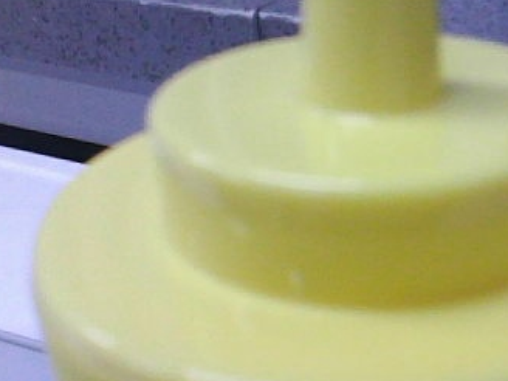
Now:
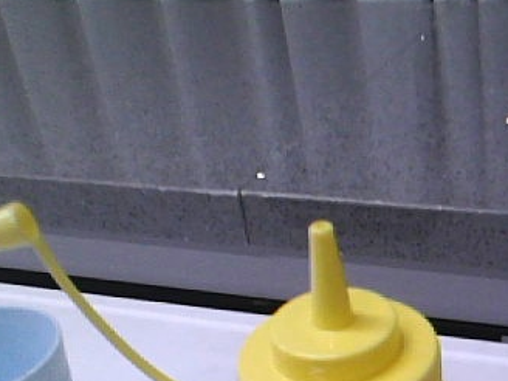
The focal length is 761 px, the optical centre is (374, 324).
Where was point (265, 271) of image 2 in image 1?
hidden
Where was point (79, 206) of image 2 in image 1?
[29, 24]
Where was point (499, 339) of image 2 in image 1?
out of view
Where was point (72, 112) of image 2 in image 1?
out of view
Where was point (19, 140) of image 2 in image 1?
out of view
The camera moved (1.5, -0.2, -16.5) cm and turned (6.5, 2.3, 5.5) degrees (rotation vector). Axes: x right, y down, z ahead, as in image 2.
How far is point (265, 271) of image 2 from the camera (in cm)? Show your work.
Same point in image 1: hidden, so can't triangulate
Depth by eye ≈ 54.1 cm
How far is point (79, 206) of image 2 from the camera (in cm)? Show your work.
Same point in image 1: (29, 24)
Lens distortion: small
Corrected for the turn = (29, 24) rotated by (-6.5, -2.3, -5.5) degrees = (-19, 150)
Shift in x = -19 - 79 = -98 px
Pixels from centre = -19 - 374 = -393 px
Depth = (focal length * move right - pixels from centre * move ahead) / shift = (761 * 1.5 - (-393) * (-16.5)) / (-98) = (1141.5 - 6484.5) / (-98) = -5343 / (-98) = 54.5 cm
